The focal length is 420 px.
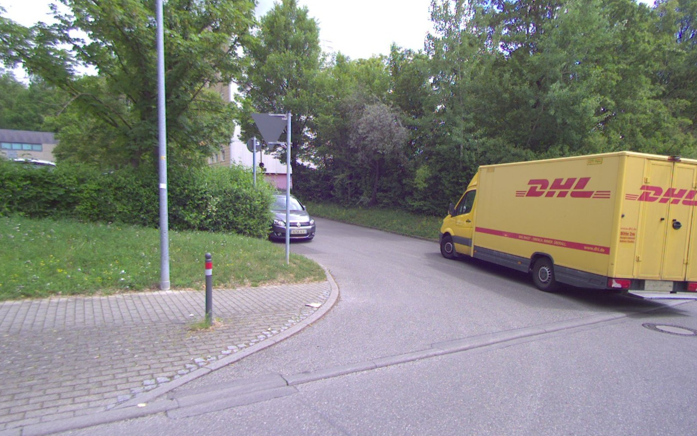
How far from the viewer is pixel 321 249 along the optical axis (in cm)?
1294

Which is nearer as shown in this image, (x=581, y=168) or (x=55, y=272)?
(x=55, y=272)

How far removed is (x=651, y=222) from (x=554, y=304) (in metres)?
2.06

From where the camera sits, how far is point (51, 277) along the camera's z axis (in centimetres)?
630

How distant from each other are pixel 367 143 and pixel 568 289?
46.9 feet

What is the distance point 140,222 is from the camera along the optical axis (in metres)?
10.4

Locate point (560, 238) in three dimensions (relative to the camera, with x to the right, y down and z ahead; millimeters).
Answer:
(4181, 378, 8528)

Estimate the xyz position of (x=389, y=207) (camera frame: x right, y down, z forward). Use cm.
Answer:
(204, -51, 2146)

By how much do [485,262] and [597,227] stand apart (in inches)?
190

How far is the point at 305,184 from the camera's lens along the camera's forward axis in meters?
28.4

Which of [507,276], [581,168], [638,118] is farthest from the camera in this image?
[638,118]

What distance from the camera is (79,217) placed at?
953 centimetres

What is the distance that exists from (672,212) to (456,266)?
4858 mm

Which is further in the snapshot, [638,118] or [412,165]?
[412,165]

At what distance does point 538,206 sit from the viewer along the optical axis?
9.18 meters

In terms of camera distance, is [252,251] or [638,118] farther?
[638,118]

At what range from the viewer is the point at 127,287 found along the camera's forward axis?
656 centimetres

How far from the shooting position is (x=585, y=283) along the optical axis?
7869 mm

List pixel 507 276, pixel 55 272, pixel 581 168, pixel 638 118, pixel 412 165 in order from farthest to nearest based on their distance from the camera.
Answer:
1. pixel 412 165
2. pixel 638 118
3. pixel 507 276
4. pixel 581 168
5. pixel 55 272

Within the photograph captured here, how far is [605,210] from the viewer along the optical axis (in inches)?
297

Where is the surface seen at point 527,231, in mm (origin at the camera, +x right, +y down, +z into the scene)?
(3939, 285, 9513)

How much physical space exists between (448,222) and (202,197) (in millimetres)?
7282

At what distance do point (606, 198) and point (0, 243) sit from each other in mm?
10301
